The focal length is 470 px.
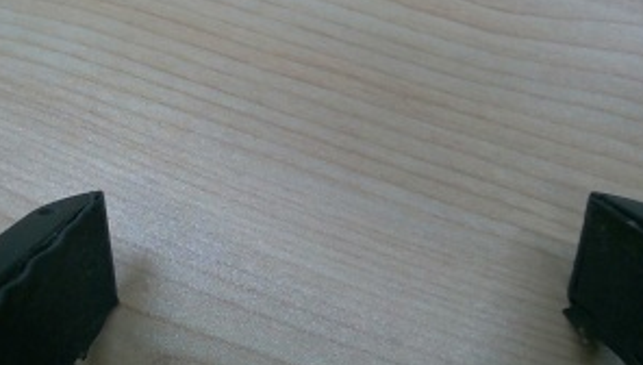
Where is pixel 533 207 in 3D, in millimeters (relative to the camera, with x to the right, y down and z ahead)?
(46, 5, 106)

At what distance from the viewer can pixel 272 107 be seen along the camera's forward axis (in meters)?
0.115

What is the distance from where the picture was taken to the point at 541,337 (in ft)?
0.307

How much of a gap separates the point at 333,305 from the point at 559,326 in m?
0.044

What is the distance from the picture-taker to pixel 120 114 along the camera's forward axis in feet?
0.369

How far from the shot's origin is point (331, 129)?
4.44 inches

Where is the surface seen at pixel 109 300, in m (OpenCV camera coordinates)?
(-0.041, 0.023, 0.089)

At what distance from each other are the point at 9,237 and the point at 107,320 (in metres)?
0.034

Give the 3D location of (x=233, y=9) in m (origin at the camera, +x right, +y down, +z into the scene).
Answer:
(-0.024, -0.048, 0.129)

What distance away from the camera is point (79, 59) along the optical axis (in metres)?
0.119

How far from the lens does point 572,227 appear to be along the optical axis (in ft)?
0.341

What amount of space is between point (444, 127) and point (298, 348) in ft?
0.200

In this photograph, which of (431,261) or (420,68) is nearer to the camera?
(431,261)

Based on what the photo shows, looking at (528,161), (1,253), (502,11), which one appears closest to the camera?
(1,253)

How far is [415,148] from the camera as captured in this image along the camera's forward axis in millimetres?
111

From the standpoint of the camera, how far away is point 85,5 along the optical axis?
0.128 metres

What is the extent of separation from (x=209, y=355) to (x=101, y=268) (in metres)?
0.027

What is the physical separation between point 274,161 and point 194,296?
3.4cm

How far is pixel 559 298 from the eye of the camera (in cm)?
9.7

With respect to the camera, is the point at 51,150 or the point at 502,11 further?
the point at 502,11

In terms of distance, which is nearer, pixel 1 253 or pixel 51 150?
pixel 1 253

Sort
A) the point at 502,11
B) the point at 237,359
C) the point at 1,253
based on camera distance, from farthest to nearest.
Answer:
the point at 502,11
the point at 237,359
the point at 1,253

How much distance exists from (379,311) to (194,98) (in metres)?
0.066
